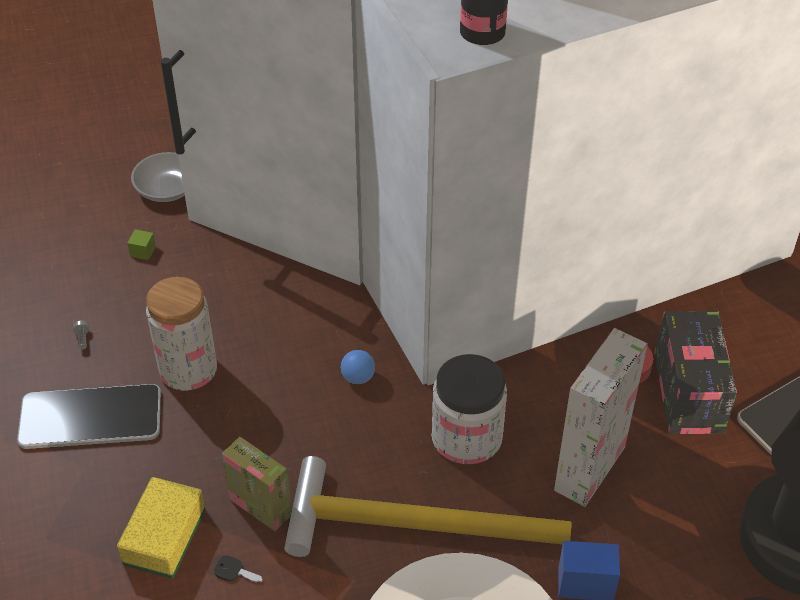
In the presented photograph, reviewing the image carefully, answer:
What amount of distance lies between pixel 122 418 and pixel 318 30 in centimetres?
49.0

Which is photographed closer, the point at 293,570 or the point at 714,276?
the point at 293,570

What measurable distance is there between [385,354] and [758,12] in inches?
22.54

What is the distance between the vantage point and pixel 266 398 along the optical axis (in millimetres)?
1535

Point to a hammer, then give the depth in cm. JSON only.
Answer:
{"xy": [403, 516], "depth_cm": 140.3}

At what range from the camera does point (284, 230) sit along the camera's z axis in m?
1.64

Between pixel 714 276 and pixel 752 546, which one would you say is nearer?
pixel 752 546

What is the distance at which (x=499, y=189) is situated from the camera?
1.35 meters

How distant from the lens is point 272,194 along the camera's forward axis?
1606 millimetres

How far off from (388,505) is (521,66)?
0.48 meters

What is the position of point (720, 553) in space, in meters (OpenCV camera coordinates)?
(0.338, 0.267, 1.400)

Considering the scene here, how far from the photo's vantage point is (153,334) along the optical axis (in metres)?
1.48

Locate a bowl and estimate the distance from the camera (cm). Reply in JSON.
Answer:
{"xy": [159, 177], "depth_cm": 177.6}

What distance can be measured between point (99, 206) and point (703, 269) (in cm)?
78.0

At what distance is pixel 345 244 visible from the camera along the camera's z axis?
1606 mm

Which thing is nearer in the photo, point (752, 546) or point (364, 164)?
point (752, 546)

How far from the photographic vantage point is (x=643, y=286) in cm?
159.3

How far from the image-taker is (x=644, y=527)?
142.1 cm

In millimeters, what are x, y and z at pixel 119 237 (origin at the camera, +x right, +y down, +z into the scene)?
(-361, -80, 1708)
